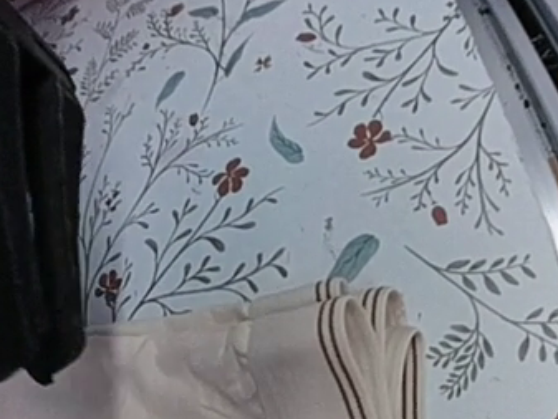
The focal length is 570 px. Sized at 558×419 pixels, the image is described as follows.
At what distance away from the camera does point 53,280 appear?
0.133m

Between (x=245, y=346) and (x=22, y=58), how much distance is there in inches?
4.01

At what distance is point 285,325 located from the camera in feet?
0.508

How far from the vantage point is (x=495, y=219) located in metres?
0.193

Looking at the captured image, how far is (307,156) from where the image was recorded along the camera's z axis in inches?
9.49

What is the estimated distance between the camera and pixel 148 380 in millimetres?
191

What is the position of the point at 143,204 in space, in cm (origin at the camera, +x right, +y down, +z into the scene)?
(-6.4, -0.3, 26.4)

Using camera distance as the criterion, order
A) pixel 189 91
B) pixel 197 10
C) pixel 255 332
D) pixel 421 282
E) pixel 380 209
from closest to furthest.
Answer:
pixel 255 332 < pixel 421 282 < pixel 380 209 < pixel 189 91 < pixel 197 10

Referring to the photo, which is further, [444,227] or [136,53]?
[136,53]

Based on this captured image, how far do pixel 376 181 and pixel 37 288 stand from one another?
0.469 feet

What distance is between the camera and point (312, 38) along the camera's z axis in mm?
280

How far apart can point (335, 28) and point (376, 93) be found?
54 millimetres

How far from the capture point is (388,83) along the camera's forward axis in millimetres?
246

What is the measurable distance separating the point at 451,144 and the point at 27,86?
0.511ft

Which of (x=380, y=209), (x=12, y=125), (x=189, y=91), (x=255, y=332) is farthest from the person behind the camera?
(x=189, y=91)

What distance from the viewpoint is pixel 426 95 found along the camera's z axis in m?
0.234

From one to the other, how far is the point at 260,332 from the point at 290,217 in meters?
0.075

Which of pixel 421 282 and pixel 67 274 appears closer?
pixel 67 274

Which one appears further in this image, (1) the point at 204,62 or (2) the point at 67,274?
(1) the point at 204,62

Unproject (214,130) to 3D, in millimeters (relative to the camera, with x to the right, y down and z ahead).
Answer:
(-31, -39, 271)

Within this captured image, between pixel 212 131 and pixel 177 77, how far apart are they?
2.16 inches

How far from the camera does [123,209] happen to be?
26.8cm

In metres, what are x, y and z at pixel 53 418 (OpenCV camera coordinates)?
(-0.092, 0.081, 0.203)
